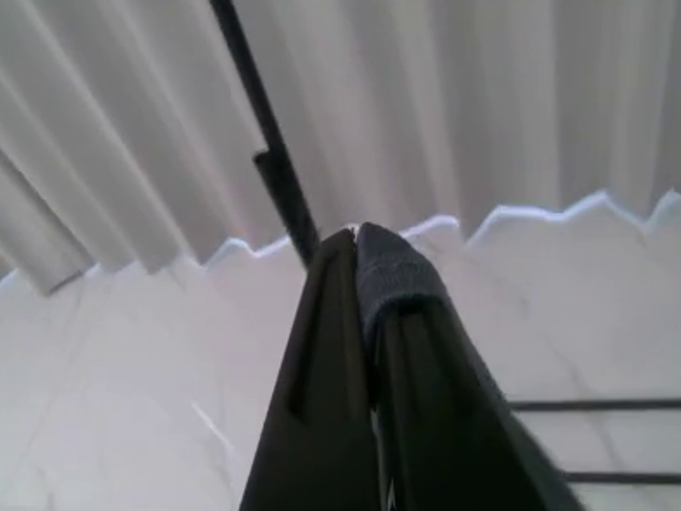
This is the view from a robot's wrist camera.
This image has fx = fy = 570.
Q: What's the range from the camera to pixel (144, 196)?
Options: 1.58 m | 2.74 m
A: 1.58 m
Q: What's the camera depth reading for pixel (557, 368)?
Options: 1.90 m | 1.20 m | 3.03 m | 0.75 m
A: 1.20 m
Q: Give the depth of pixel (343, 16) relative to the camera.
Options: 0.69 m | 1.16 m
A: 1.16 m
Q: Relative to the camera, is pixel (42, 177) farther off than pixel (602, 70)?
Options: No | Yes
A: Yes
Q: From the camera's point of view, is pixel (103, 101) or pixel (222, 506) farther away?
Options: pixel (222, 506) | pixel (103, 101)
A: pixel (103, 101)
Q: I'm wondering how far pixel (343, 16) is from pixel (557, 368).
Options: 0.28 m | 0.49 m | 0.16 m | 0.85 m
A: 0.85 m
